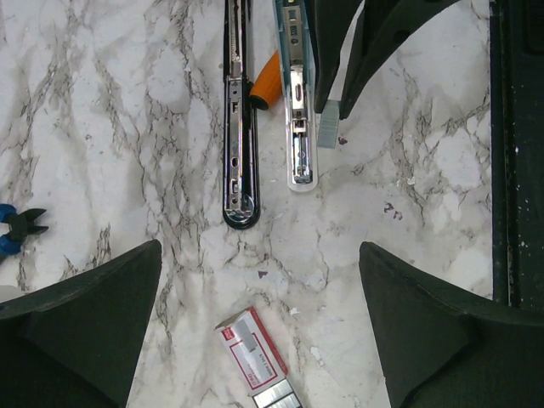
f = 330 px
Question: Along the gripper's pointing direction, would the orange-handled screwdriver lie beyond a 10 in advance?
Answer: no

